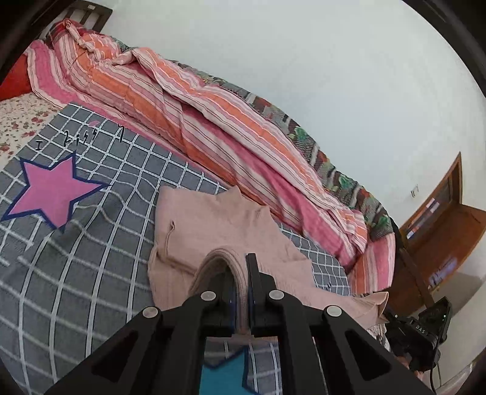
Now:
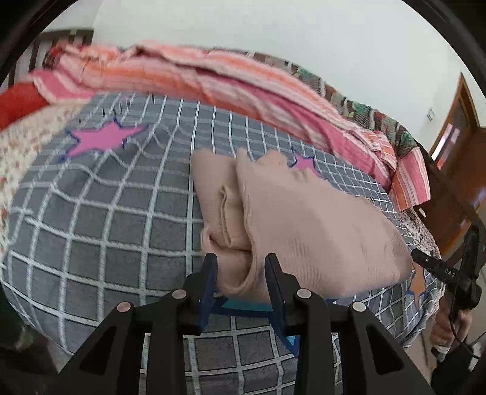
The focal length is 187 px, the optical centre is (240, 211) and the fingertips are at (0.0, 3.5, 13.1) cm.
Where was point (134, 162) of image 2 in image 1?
[75, 250]
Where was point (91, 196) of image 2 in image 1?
[32, 295]
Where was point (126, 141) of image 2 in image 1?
[72, 208]
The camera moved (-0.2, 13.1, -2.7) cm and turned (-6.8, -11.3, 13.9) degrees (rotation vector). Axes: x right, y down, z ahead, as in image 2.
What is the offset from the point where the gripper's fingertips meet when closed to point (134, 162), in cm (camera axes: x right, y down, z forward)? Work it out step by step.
Match in image 1: (75, 250)
Lens distortion: too large to triangulate
Depth: about 21.8 cm
Right of the camera: about -14.3 cm
Down from the camera: about -6.6 cm
Offset = (right, down, depth) - fingertips = (-14.3, -6.6, 21.8) - (0.0, 3.5, 13.1) = (-14.3, -10.1, 8.7) cm
Between the fingers? no
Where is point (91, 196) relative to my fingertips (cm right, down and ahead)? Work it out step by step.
Match in image 1: (32, 295)
Lens distortion: too large to triangulate
Depth: about 15.5 cm
Right of the camera: about -16.1 cm
Down from the camera: about -1.6 cm
Offset = (right, down, depth) - fingertips = (-16.1, -1.6, 15.5) - (0.0, 3.5, 13.1) = (-16.1, -5.1, 2.4) cm
Between the fingers? no
